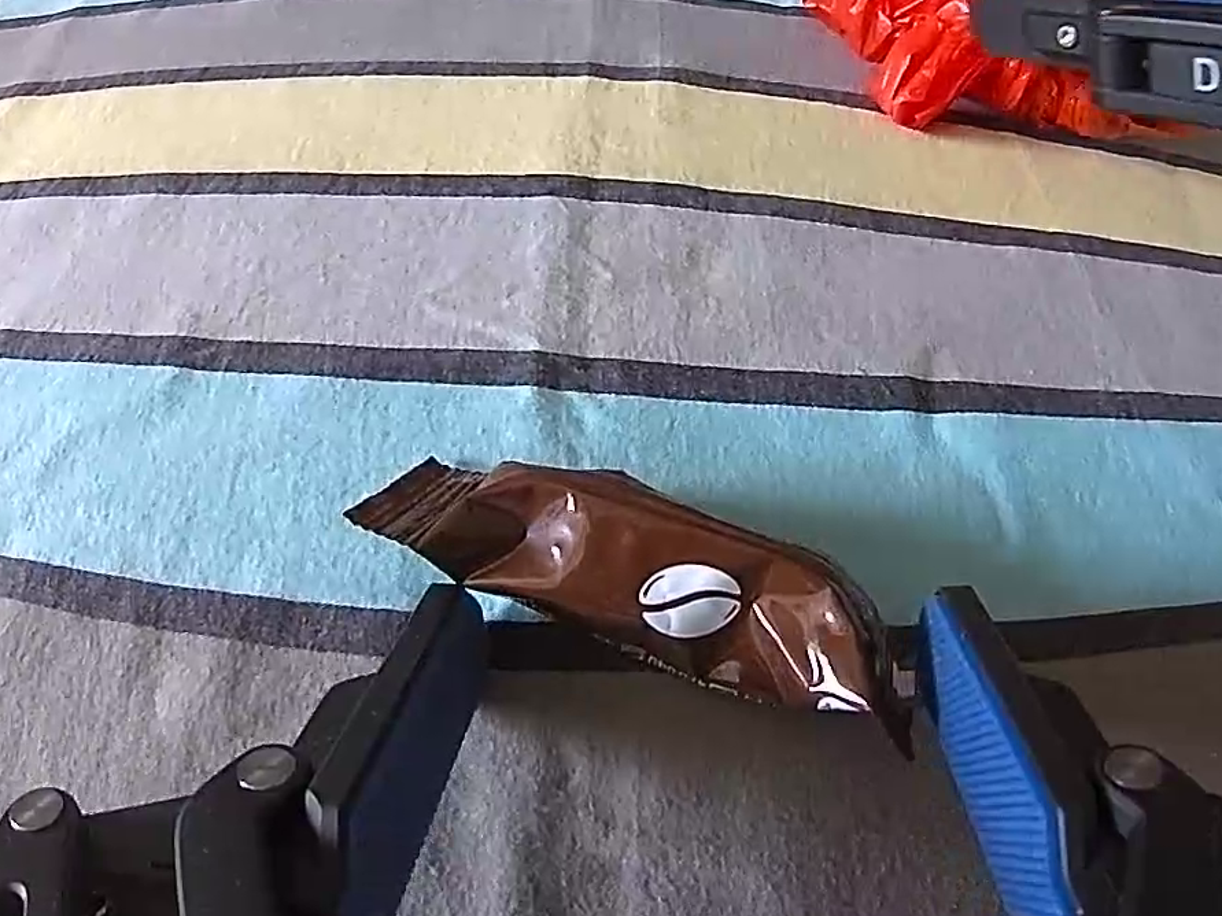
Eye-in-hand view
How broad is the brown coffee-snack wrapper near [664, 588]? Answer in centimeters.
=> Around 2.1 cm across.
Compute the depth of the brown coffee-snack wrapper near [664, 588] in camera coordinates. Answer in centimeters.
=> That's 11.1 cm.
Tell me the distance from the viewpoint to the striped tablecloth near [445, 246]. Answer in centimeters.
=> About 16.7 cm from the camera.
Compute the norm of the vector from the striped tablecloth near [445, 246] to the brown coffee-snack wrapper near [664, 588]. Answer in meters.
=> About 0.093 m apart.
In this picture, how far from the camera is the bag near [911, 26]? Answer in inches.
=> Estimated at 8.6 in.
